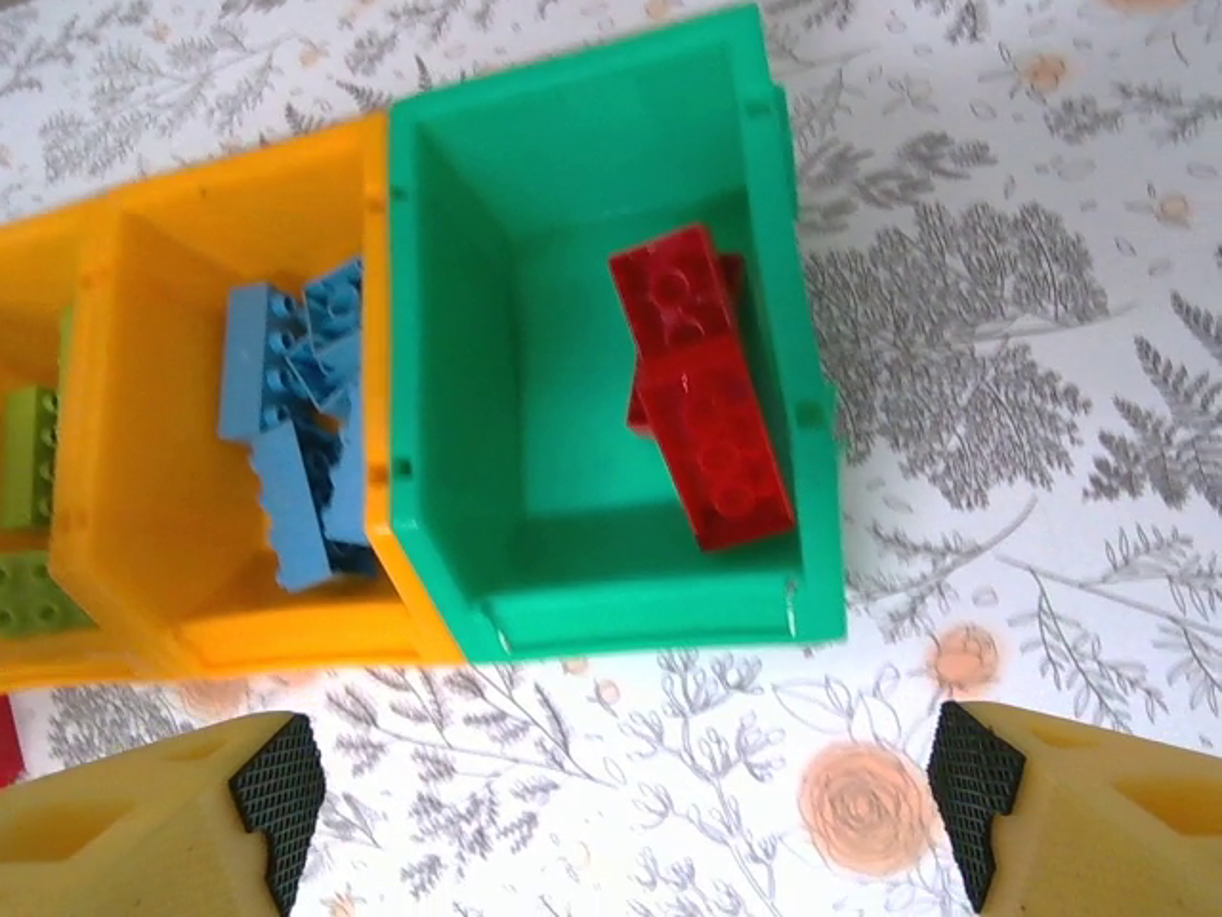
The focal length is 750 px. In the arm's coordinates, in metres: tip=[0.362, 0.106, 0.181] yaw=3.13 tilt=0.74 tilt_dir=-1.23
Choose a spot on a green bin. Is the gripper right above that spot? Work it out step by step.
Green bin: at (440, 381)
Spot straight below the gripper: (770, 681)
Error right in the picture ≈ -0.085 m
Error up in the picture ≈ 0.091 m
Picture right, in the arm's axes = (cos(yaw), sin(yaw)) = (cos(3.13), sin(3.13)) = (-1.000, 0.012)
Picture up, in the arm's axes = (-sin(yaw), cos(yaw)) = (-0.012, -1.000)
Move = error right · picture right + error up · picture up = -0.085 · (-1.000, 0.012) + 0.091 · (-0.012, -1.000) = (0.084, -0.092) m
Goal = tip + move = (0.362, 0.106) + (0.084, -0.092) = (0.446, 0.014) m
Length of the move = √(0.084² + (-0.092)²) = 0.125 m
Lined up (within 0.02 m)? 0.125 ≥ 0.02, so no
